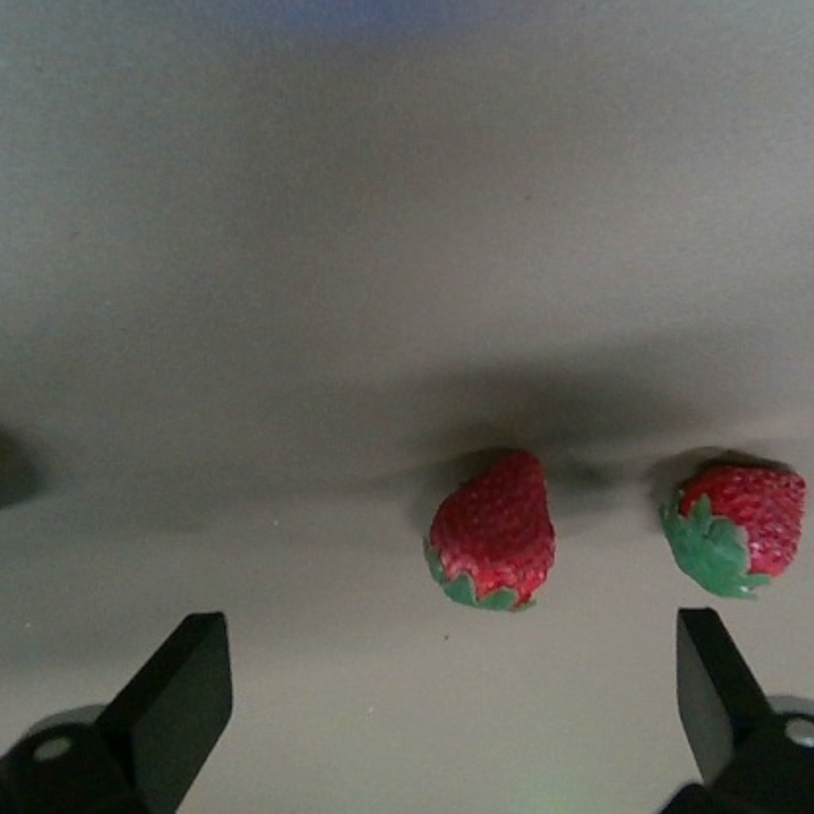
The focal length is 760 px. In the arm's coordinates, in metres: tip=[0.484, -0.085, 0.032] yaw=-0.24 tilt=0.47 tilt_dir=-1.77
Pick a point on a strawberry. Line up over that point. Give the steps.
Strawberry: at (492, 539)
Spot straight below the gripper: (455, 573)
Gap right in the picture ≈ 0.009 m
Gap up in the picture ≈ 0.007 m
Picture right, in the arm's axes = (cos(yaw), sin(yaw)) = (cos(-0.24), sin(-0.24)) = (0.971, -0.238)
Picture up, in the arm's axes = (-sin(yaw), cos(yaw)) = (0.238, 0.971)
Move = gap right · picture right + gap up · picture up = 0.009 · (0.971, -0.238) + 0.007 · (0.238, 0.971) = (0.010, 0.005) m
New position = tip + move = (0.484, -0.085) + (0.010, 0.005) = (0.494, -0.080) m
Length of the move = √(0.010² + 0.005²) = 0.011 m
Lined up before moving (within 0.02 m)? 0.011 < 0.02, so yes
